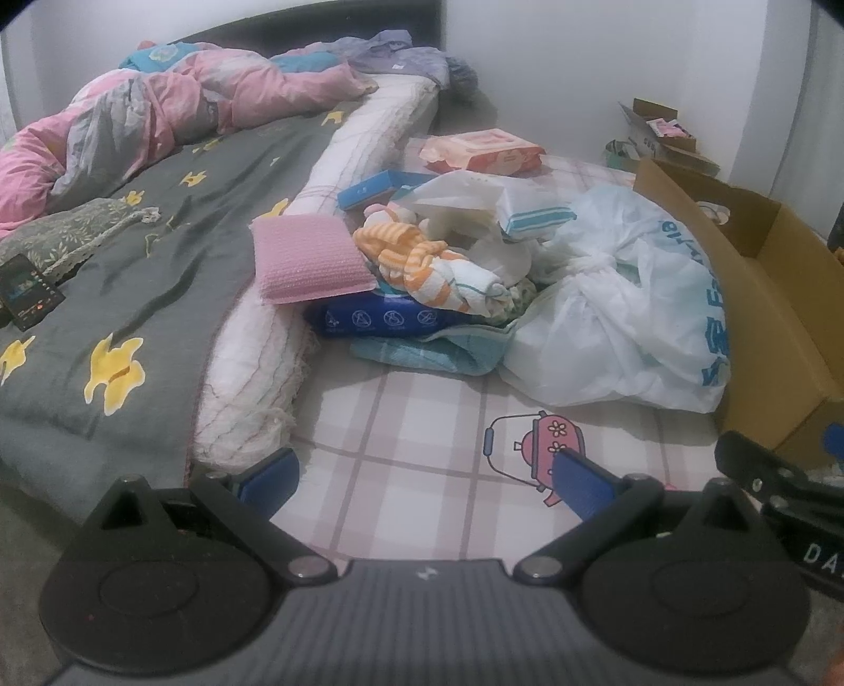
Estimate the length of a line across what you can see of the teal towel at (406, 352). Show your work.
Actual span ≈ 12.0 cm
Endpoints: (353, 355), (506, 349)
Apparent span = √((506 − 353)² + (355 − 349)²) = 153 px
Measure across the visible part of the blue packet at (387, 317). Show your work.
Actual span ≈ 4.0 cm
Endpoints: (387, 285), (387, 336)
Apparent span = 336 − 285 = 51 px
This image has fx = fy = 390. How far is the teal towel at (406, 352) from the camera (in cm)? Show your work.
Distance from the camera = focal length × actual span ÷ apparent span = 390 × 12.0 ÷ 153 = 30.6 cm
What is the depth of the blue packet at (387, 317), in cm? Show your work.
Distance from the camera = focal length × actual span ÷ apparent span = 390 × 4.0 ÷ 51 = 30.6 cm
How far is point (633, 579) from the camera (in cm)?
5.1
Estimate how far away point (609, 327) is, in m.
0.256
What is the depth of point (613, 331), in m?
0.254
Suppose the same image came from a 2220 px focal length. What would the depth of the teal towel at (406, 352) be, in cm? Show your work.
Distance from the camera = focal length × actual span ÷ apparent span = 2220 × 12.0 ÷ 153 = 174.1 cm
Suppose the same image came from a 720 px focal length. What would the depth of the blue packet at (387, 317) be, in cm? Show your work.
Distance from the camera = focal length × actual span ÷ apparent span = 720 × 4.0 ÷ 51 = 56.5 cm
